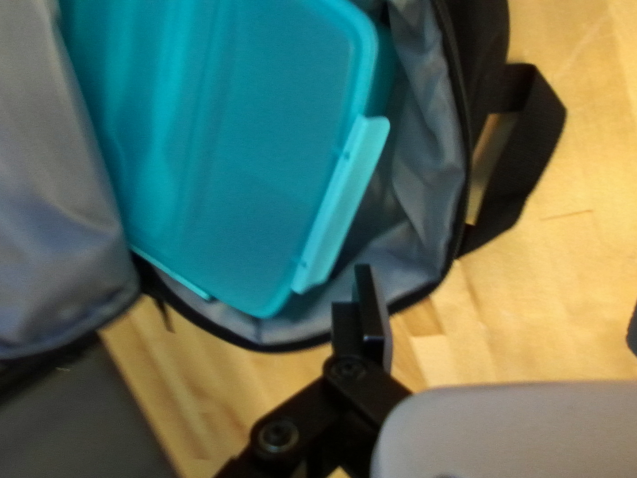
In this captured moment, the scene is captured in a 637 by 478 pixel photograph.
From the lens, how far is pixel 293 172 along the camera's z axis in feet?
0.807

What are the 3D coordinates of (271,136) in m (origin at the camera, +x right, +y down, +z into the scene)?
(-0.025, -0.055, 0.243)

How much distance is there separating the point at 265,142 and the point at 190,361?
33.5 centimetres

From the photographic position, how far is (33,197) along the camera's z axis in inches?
10.25

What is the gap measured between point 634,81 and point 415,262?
143 millimetres

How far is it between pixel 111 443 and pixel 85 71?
608mm

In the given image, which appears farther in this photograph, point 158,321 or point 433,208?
point 158,321

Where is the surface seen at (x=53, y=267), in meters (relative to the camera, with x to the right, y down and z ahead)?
(-0.158, 0.017, 0.270)

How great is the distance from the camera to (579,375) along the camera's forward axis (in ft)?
1.006

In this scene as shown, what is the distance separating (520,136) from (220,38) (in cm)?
17.4

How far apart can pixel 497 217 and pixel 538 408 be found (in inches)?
9.07

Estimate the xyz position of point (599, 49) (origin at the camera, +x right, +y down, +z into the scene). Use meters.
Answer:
(0.144, -0.097, 0.238)

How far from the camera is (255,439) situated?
0.090 meters

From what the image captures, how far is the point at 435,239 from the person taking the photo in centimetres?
24.9

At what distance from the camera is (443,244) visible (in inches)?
9.60

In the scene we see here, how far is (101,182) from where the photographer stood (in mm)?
274

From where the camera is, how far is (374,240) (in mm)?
284

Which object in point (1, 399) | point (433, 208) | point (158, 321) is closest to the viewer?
point (433, 208)

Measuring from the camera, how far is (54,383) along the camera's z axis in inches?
25.00

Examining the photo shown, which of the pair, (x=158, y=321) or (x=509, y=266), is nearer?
(x=509, y=266)

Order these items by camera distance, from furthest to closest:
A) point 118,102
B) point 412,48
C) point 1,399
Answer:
point 1,399, point 118,102, point 412,48

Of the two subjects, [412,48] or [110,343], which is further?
[110,343]

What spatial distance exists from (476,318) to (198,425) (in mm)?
377
